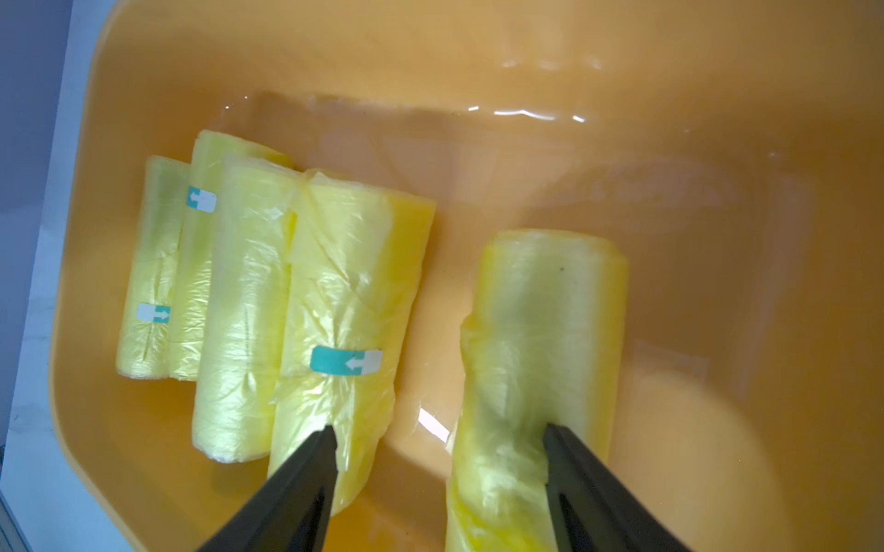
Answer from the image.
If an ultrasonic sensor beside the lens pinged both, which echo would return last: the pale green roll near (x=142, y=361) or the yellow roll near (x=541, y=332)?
the pale green roll
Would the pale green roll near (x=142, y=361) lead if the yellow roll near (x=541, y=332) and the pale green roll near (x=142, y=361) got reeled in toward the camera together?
no
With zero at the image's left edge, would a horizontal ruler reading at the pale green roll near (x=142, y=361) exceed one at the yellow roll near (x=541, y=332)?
no
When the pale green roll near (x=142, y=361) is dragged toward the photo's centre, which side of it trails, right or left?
left
